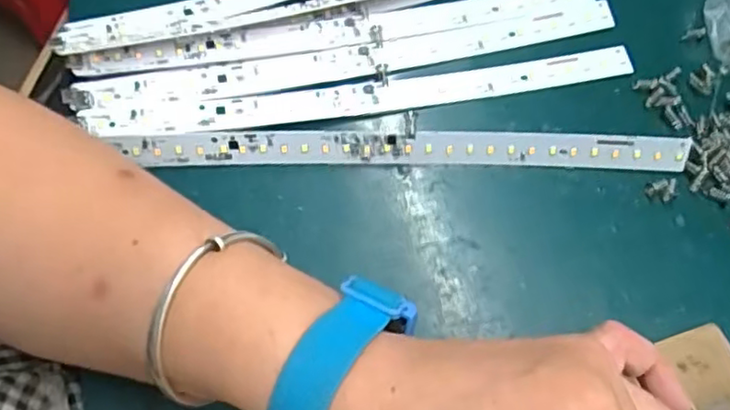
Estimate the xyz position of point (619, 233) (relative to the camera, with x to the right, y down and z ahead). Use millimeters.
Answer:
(119, 13, 299)

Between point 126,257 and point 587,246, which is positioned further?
point 587,246

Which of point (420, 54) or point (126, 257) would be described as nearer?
point (126, 257)

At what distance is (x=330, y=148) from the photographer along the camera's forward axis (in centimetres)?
31.0

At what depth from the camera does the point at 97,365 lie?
0.243 meters

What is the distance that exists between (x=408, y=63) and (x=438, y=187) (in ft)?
0.257

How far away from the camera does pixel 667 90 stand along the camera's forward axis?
338 millimetres

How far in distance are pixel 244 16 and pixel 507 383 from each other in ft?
0.830

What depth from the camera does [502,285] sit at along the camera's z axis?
28.5 centimetres

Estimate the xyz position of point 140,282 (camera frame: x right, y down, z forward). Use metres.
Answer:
(-0.077, 0.027, 0.217)

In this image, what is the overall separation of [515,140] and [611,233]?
0.063 metres

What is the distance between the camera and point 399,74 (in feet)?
1.122

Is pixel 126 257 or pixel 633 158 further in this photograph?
pixel 633 158

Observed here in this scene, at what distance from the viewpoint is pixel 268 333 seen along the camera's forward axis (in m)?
0.202

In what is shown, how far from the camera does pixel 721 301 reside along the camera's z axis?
28.3 cm

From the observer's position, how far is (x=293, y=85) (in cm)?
33.2

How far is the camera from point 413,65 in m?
0.346

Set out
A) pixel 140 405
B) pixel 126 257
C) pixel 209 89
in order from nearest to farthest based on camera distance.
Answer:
1. pixel 126 257
2. pixel 140 405
3. pixel 209 89

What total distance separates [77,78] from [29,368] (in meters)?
0.141

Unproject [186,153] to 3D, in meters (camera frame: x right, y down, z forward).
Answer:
(-0.087, -0.025, 0.308)

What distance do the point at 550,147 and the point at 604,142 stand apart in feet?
0.086

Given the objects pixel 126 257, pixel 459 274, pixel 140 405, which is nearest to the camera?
pixel 126 257

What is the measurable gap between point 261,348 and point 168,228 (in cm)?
5.9
